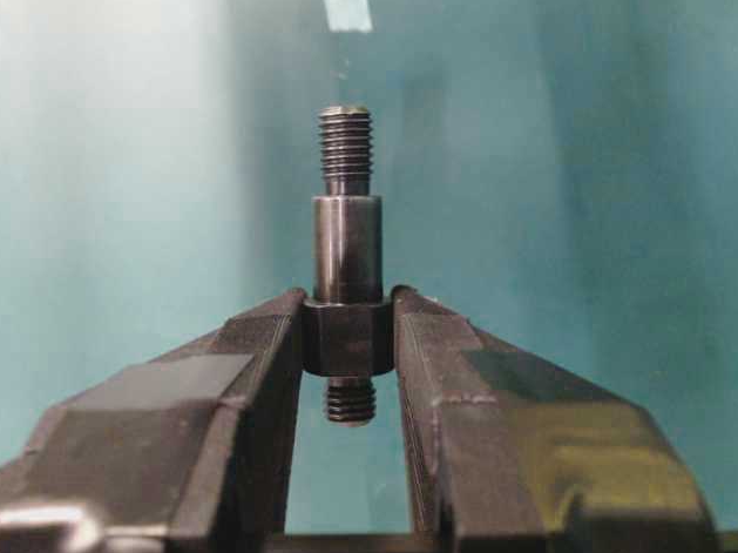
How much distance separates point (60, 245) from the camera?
0.208 m

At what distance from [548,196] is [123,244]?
4.48 inches

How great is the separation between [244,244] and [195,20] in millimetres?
66

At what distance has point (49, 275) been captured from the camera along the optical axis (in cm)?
20.7

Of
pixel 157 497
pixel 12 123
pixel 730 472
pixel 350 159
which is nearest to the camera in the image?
pixel 157 497

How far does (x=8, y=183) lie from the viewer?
213 millimetres

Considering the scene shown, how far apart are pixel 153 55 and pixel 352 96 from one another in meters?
0.058

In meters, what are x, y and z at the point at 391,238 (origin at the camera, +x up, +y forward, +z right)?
(0.010, 0.199, 0.006)

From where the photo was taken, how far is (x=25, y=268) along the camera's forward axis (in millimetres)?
208

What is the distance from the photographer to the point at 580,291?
19.2cm

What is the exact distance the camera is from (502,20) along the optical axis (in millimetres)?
205

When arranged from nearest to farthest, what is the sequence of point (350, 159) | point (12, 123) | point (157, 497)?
point (157, 497) → point (350, 159) → point (12, 123)

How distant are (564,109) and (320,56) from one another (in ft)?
0.219

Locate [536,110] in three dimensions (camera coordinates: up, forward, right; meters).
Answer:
(0.043, 0.201, 0.044)

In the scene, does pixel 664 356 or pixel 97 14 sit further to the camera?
pixel 97 14

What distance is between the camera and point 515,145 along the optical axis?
20.0cm

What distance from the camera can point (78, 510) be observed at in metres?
0.061

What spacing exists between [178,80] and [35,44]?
1.77 inches

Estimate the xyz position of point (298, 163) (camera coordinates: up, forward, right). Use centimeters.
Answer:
(3.0, 20.5, -1.9)

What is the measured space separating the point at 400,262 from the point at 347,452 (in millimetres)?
50

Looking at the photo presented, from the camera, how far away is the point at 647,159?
19.6cm

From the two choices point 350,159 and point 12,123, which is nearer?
point 350,159
